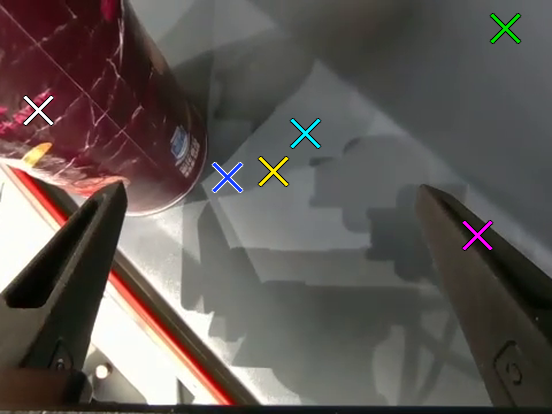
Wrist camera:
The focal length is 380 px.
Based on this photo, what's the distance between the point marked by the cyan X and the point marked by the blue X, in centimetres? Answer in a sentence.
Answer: The vector from the point marked by the cyan X to the point marked by the blue X has a length of 4.7 cm.
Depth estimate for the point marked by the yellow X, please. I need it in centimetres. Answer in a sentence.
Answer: The distance between the lens and the point marked by the yellow X is 19.5 cm.
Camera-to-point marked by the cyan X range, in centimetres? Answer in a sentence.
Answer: The camera sees the point marked by the cyan X at a depth of 19.9 cm.
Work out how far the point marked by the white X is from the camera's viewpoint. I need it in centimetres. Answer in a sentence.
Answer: The range from the camera to the point marked by the white X is 8.4 cm.
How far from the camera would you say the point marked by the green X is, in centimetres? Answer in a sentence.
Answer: The camera is separated from the point marked by the green X by 21.0 cm.
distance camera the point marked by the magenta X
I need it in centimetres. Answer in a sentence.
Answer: The camera sees the point marked by the magenta X at a depth of 10.1 cm.
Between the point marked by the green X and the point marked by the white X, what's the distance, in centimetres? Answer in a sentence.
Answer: Taking depth into account, the point marked by the green X and the point marked by the white X are 23.1 cm apart.
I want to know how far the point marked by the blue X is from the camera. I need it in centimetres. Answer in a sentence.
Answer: The point marked by the blue X sits 19.5 cm from the camera.
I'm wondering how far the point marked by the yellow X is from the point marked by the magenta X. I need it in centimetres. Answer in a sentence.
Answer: The distance of the point marked by the magenta X from the point marked by the yellow X is about 11.2 cm.
